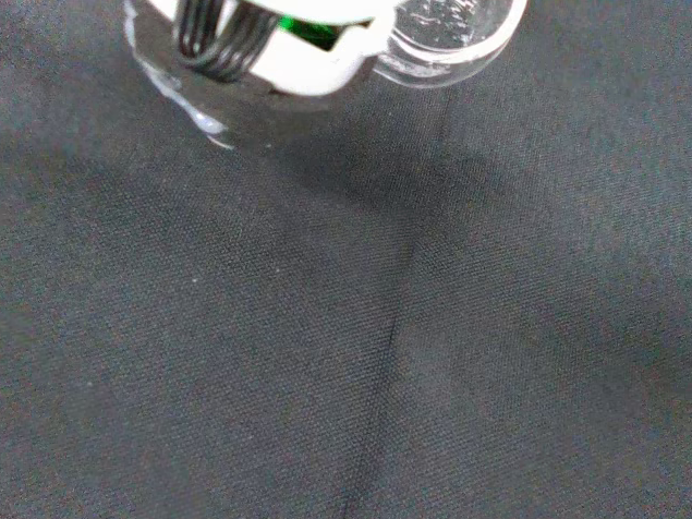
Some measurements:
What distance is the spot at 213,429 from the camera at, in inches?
roughly 4.9 in

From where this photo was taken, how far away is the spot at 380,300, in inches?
roughly 5.7 in

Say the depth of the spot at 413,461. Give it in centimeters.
roughly 13.1 cm

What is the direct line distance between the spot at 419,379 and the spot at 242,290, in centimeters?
roughly 4.1 cm

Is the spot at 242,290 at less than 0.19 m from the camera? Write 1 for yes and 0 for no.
1

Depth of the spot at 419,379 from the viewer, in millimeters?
roughly 139 mm

